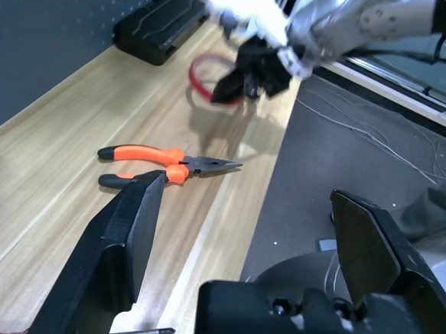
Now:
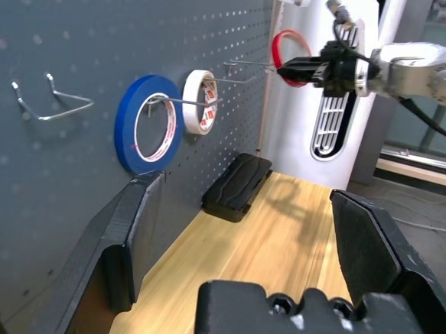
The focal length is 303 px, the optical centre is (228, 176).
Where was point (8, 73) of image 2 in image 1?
out of view
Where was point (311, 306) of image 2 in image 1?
on the gripper
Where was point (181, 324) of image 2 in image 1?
[76, 162]
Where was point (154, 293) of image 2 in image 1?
[41, 127]
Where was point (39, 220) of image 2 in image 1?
out of view
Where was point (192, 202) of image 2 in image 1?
[99, 26]
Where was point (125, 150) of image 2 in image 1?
out of view
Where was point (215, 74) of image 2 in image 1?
out of view
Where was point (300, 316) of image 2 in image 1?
on the gripper
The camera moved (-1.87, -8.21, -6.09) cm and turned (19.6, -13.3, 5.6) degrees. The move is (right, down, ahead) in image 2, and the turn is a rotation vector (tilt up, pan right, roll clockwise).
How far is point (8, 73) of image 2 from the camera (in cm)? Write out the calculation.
Match in image 1: out of view, so can't triangulate
Depth by eye ≈ 20.4 cm
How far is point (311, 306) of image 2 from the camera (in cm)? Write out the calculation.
Match in image 1: it moves with the camera, so can't triangulate
Depth by eye ≈ 6.1 cm
